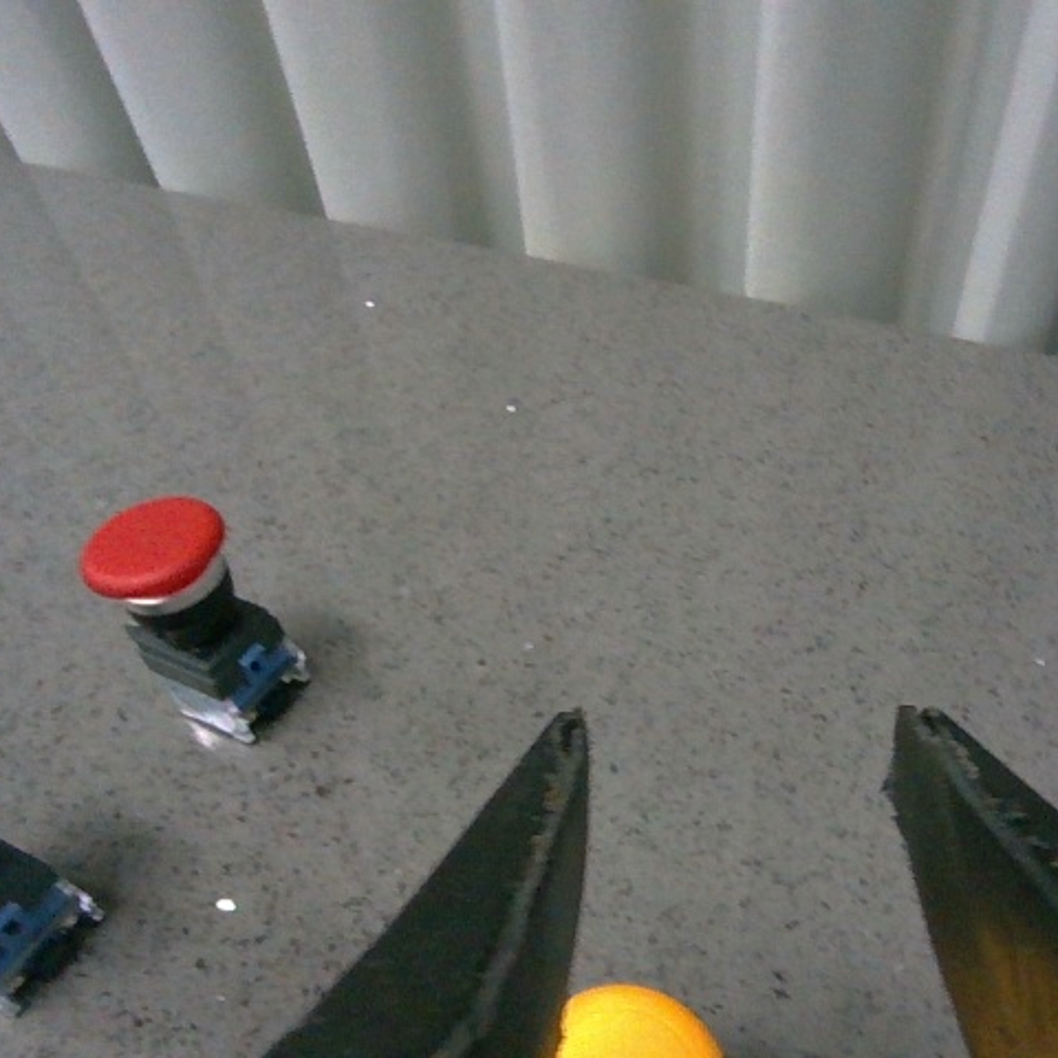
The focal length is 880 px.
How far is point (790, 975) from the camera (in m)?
0.232
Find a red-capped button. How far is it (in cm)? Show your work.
Position in the image: (157, 545)
Edges: (87, 547), (219, 547)
Size in pixels = 219 - 87 = 132 px
Physical size ≈ 3.6 cm
Distance = focal length × physical size / size in pixels = 880 × 3.6 / 132 = 24.0 cm
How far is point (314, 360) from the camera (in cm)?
46.5
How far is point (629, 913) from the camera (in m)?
0.246
